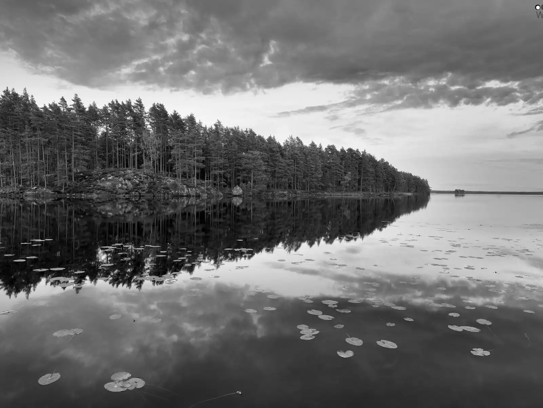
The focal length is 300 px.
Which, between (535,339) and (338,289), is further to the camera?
(338,289)

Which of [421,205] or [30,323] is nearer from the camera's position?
[30,323]

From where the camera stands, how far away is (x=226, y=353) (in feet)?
19.0

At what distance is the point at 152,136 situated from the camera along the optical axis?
7448 centimetres

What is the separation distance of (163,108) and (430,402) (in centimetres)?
8528

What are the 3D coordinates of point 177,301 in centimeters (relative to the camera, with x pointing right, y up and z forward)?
(-265, -275, 843)

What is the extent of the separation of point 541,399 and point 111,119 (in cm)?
8343

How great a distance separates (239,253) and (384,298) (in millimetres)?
7842

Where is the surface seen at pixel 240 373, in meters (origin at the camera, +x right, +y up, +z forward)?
(-0.54, -2.94, 5.17)

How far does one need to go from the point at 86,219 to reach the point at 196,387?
25.5 metres

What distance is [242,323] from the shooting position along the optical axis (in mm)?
7150

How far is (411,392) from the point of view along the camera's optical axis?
4798mm

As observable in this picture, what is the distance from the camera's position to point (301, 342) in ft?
20.6

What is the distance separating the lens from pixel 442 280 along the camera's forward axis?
10.8 m

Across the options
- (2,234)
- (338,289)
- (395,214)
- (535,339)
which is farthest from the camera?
(395,214)

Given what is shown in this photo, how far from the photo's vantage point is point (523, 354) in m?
5.98

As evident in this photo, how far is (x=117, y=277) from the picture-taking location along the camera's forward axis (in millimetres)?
10501

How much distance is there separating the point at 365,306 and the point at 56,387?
6995 mm

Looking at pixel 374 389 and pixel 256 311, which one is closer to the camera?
pixel 374 389

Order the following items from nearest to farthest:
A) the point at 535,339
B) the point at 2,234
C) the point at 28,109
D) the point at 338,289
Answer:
the point at 535,339
the point at 338,289
the point at 2,234
the point at 28,109

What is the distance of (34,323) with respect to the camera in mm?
6911

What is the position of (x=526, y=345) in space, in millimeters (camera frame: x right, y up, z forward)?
(5393, -2994, 6305)

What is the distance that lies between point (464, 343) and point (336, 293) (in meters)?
3.68
